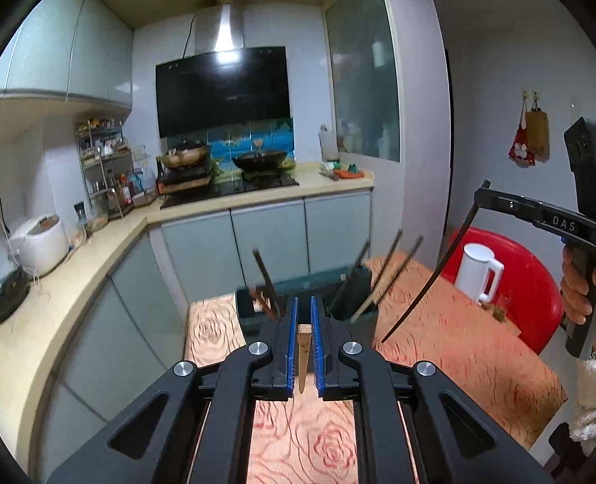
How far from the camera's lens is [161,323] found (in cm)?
96.7

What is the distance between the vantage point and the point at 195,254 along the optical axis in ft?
3.736

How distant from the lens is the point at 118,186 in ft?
3.464

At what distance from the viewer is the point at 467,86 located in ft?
4.599

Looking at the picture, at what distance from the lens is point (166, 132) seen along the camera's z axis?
1208 mm

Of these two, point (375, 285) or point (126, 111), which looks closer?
point (375, 285)

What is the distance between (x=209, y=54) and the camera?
1.054 meters

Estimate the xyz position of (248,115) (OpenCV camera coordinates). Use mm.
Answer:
(-311, -790, 1309)

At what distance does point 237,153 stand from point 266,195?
0.597 meters

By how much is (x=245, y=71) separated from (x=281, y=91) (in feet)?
0.888

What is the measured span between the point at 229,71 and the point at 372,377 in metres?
1.605

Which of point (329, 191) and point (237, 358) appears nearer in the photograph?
point (237, 358)

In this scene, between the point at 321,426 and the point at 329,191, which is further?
the point at 329,191

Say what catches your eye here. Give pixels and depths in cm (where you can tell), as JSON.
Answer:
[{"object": "light wooden chopstick", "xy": [303, 354]}, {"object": "floral orange cloth", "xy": [455, 343], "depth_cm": 37.2}, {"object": "white kettle", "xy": [478, 274], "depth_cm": 68.2}, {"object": "kitchen counter", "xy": [51, 278]}, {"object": "dark grey utensil holder", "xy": [359, 285], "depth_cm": 36.5}, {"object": "red chair", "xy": [533, 290]}]

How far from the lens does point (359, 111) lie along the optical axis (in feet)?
3.918

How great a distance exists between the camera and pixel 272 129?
1489 millimetres

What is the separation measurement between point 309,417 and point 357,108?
1.422 metres

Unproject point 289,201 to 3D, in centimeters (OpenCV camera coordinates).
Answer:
(-4.0, -20.0, 115.3)
